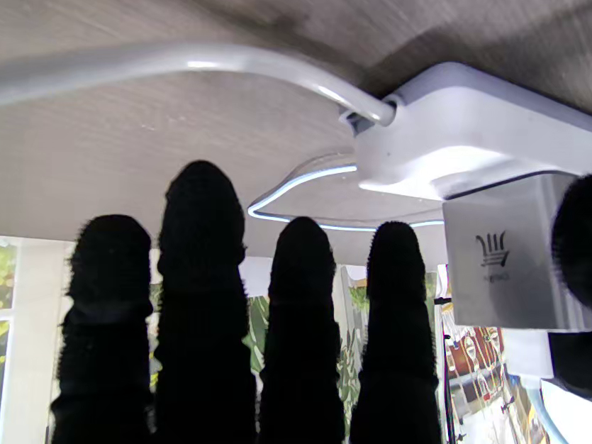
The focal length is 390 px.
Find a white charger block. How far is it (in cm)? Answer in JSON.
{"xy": [478, 132], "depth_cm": 10.9}
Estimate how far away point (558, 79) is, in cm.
11.8
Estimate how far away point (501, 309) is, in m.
0.135
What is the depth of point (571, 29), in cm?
9.6
